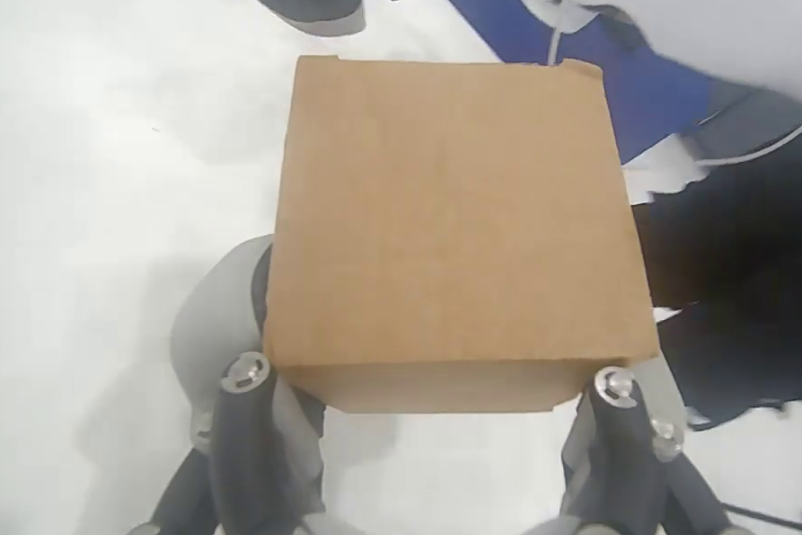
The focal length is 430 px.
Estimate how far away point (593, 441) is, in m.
0.080
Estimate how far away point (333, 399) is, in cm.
11.3
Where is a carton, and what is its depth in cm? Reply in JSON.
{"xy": [453, 226], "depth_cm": 9.3}
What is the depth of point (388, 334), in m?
0.085
